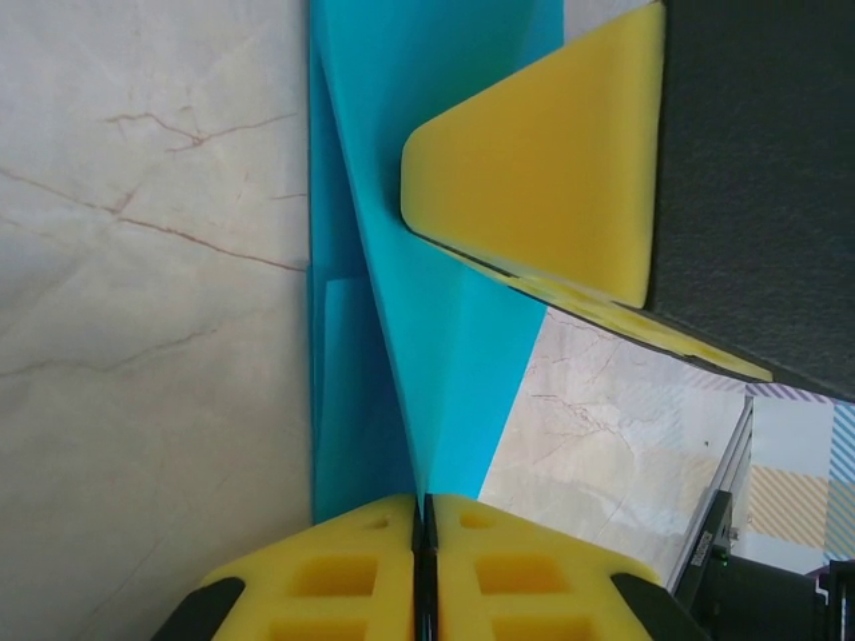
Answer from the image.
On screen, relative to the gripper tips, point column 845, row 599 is lower.
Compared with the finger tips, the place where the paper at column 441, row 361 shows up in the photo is higher.
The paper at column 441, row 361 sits 3.0cm from the gripper's fingertips.
